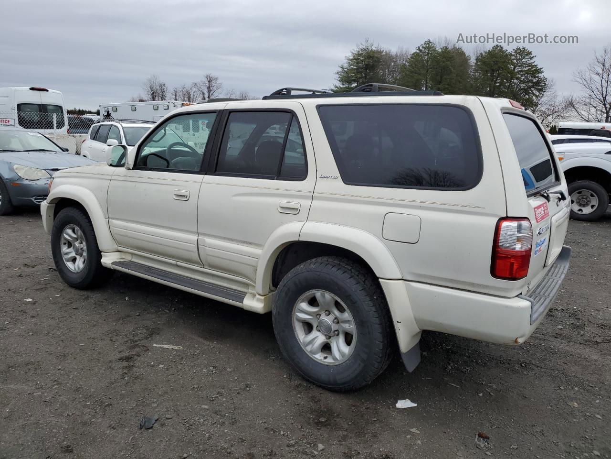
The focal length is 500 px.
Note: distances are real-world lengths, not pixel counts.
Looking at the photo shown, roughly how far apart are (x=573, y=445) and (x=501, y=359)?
105 cm

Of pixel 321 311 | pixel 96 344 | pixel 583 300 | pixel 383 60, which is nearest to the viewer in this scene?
pixel 321 311

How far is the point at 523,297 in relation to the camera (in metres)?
2.65

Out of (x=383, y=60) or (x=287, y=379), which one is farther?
(x=383, y=60)

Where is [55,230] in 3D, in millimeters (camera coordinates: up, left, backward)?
(-7, 2525, -5020)

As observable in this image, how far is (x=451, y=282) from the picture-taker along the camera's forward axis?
273 centimetres

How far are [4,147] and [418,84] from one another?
133 feet

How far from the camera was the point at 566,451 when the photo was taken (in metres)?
2.70

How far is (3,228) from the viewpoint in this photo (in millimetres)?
8078

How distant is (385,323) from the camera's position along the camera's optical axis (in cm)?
294

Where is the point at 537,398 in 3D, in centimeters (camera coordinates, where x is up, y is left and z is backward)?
(-110, -152, -325)

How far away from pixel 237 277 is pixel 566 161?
26.5ft

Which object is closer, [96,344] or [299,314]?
[299,314]

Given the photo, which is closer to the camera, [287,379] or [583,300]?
[287,379]

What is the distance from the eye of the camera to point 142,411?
2982 mm

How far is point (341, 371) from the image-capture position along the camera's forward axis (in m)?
3.11

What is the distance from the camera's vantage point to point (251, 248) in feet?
11.5

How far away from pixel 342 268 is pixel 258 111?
1.40m

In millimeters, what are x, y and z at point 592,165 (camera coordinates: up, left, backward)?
(1191, -5316, -9211)

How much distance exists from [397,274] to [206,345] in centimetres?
179

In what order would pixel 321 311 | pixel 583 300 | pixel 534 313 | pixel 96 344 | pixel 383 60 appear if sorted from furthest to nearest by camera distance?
pixel 383 60 → pixel 583 300 → pixel 96 344 → pixel 321 311 → pixel 534 313

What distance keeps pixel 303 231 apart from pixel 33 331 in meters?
2.54

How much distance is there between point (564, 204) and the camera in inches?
142
